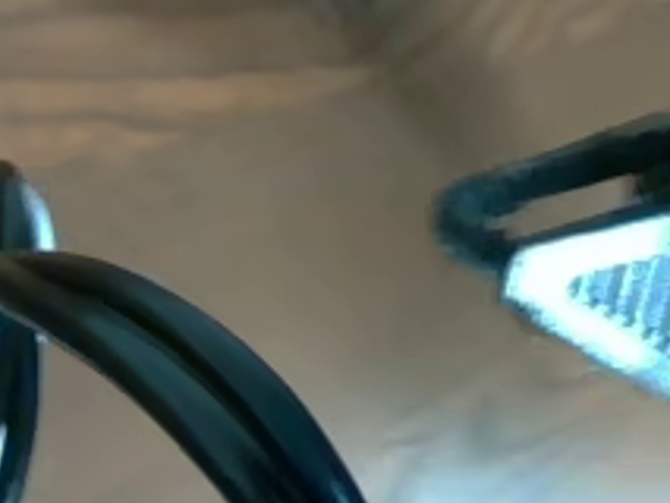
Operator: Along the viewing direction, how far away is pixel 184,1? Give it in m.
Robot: About 0.417 meters
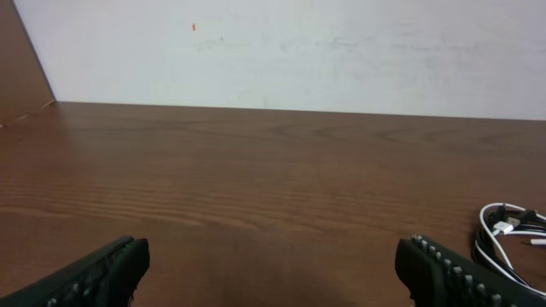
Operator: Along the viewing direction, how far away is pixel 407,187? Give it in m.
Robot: About 0.393 meters
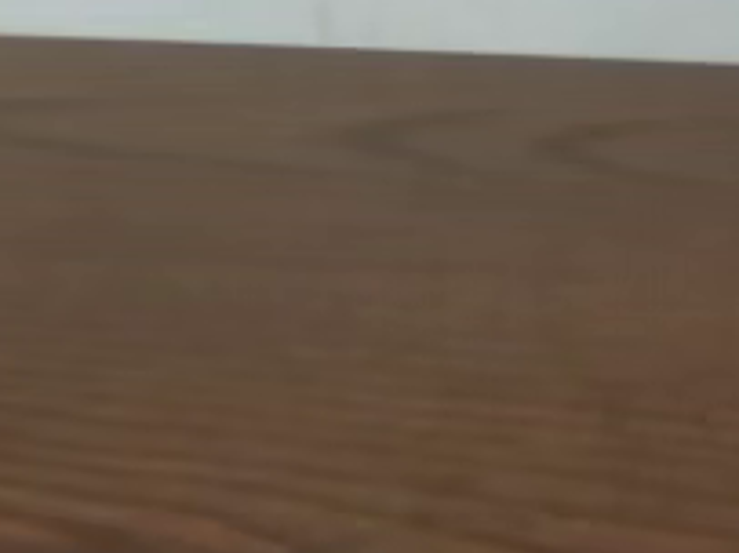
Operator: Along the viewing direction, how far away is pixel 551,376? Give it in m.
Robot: About 0.393 meters
